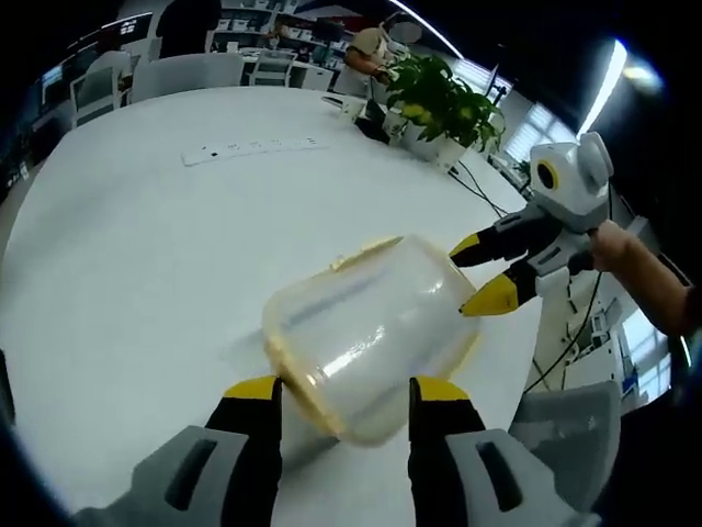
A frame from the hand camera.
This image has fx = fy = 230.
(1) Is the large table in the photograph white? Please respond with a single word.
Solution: Yes
(2) What's the distance to the spot at pixel (523, 362) from the camera position? Answer in a sentence.
Solution: The spot at pixel (523, 362) is at a depth of 27.7 cm.
(3) farther from camera: the leafy green potted plant at (439, 104) or the point at (251, 149)? Answer in a sentence.
Solution: In terms of distance to the camera, between the leafy green potted plant at (439, 104) and the point at (251, 149) the larger belongs to the leafy green potted plant.
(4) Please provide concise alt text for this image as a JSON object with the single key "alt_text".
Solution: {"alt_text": "Wrist-level view of gripper fingers with yellow tips near a translucent container, with a second gripper at the right and an office in the background."}
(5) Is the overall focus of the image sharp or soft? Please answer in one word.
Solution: Soft
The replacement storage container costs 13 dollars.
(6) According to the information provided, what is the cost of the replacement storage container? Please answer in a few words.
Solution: 13 dollars
(7) quick q: the spot at pixel (188, 366) under 8 cm from the cam? (yes/no)
Solution: no
